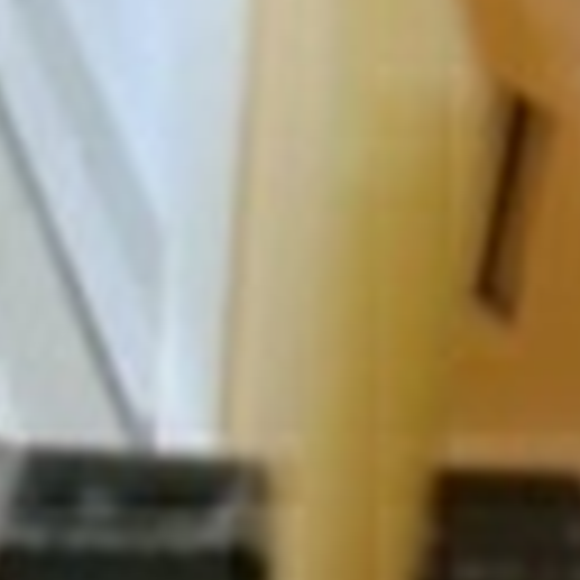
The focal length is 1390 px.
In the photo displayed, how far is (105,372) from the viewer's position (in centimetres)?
13.0

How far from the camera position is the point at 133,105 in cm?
13.1

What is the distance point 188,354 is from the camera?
11.4cm

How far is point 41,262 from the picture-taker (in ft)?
0.437

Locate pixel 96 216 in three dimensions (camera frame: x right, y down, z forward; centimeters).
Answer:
(-1.9, -0.7, 13.4)

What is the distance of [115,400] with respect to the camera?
128mm

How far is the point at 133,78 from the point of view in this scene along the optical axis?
130 mm

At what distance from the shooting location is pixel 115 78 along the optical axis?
0.133 m

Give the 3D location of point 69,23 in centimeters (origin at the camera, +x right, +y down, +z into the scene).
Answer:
(-2.2, -2.6, 13.9)

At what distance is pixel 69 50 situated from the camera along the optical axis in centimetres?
13.8

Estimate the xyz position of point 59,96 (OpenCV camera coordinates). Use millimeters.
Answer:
(-23, -19, 138)

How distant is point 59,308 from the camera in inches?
5.17
